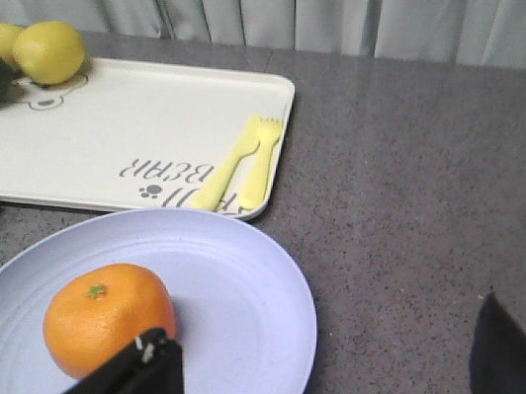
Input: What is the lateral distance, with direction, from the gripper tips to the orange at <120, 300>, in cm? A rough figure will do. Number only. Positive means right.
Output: -11
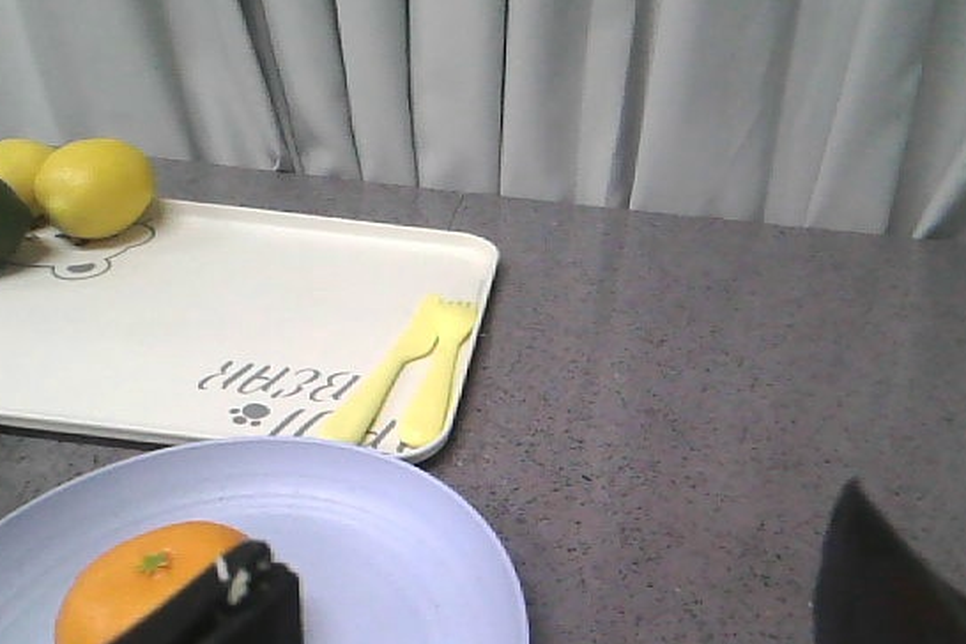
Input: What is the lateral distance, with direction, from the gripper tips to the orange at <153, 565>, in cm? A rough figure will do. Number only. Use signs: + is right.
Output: -13
